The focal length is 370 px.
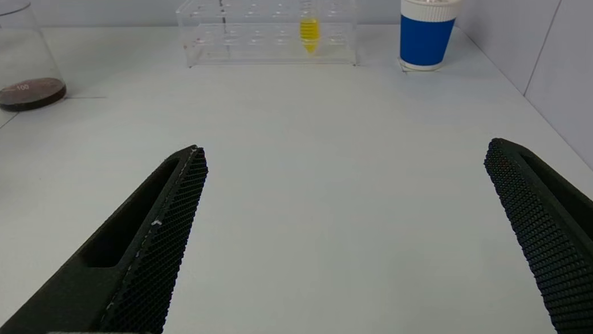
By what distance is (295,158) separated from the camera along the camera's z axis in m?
0.35

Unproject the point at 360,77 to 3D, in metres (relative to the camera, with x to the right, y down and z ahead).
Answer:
(0.084, -0.117, 0.485)

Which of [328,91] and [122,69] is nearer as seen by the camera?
[328,91]

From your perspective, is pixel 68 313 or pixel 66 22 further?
pixel 66 22

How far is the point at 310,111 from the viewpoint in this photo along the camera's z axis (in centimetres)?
42.0

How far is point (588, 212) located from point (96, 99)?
49.6 cm

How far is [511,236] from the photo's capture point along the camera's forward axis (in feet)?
0.87

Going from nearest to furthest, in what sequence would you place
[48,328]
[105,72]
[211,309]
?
[48,328] → [211,309] → [105,72]

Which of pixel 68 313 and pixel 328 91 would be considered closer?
pixel 68 313

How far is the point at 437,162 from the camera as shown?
34.1 cm

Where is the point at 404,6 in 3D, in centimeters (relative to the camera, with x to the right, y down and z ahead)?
(13.6, -20.0, 45.7)

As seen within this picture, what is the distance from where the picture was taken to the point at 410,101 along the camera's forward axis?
1.409 feet

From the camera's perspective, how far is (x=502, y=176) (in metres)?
0.11

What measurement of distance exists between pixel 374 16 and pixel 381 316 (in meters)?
0.56

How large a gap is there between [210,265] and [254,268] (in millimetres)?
31

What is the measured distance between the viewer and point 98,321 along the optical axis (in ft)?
0.22

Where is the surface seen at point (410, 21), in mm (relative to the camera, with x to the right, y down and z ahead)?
(143, -181, 456)

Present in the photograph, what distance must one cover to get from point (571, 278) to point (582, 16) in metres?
0.37

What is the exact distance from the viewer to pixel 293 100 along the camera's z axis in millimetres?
442

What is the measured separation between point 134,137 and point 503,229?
0.35 m

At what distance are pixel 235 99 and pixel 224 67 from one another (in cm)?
9.7

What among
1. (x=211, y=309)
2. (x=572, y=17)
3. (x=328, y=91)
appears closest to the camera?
(x=211, y=309)

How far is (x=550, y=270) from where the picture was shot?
87 mm
